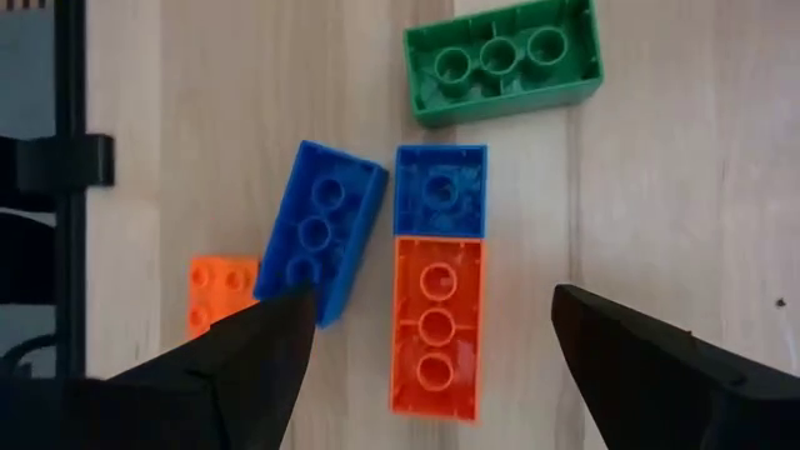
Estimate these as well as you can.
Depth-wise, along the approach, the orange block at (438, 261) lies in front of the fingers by 0.035 metres.
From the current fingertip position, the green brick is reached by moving 0.026 metres right, 0.060 metres up and 0.060 metres forward.
